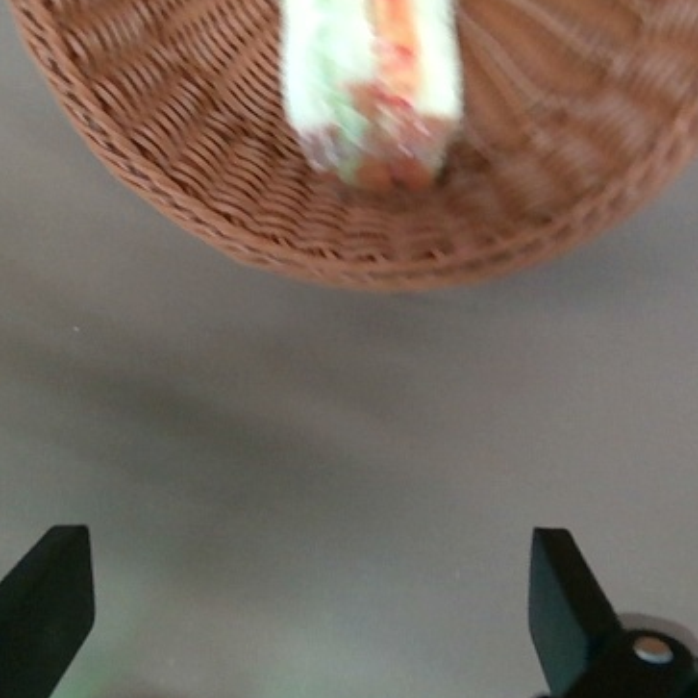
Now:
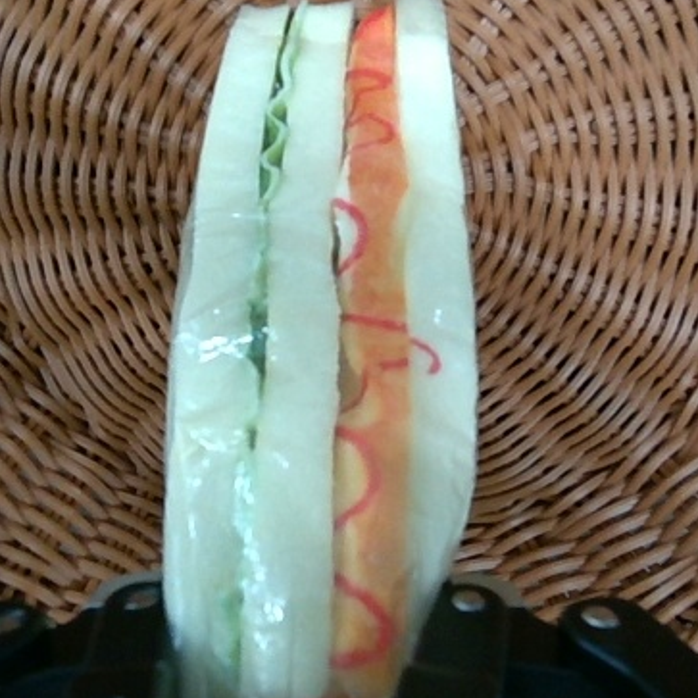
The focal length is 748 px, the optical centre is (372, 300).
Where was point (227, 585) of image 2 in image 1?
[324, 50]
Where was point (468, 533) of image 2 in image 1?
[507, 153]
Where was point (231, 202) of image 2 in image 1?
out of view
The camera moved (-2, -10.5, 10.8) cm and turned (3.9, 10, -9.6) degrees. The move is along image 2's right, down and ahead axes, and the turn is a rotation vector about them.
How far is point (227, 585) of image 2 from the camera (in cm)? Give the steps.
Same point in image 1: (324, 50)
Lens distortion: small
Without the rotation = (324, 50) rotated by (-3.9, -10, 9.6) degrees = (232, 85)
Parallax in y = 85 − 585 = -500 px
Pixels from centre = 85 − 300 = -215 px
Depth = (focal length × move down − pixels from centre × move ahead) / parallax = (748 × (-10.5) − (-215) × 10.8) / (-500) = (-7854 − (-2322)) / (-500) = -5532 / (-500) = 11.1 cm
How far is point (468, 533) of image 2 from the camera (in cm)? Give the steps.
Same point in image 1: (507, 153)
Lens distortion: small
Without the rotation = (507, 153) rotated by (-3.9, -10, 9.6) degrees = (393, 220)
Parallax in y = 220 − 533 = -313 px
Pixels from centre = 220 − 300 = -80 px
Depth = (focal length × move down − pixels from centre × move ahead) / parallax = (748 × (-10.5) − (-80) × 10.8) / (-313) = (-7854 − (-864)) / (-313) = -6990 / (-313) = 22.3 cm
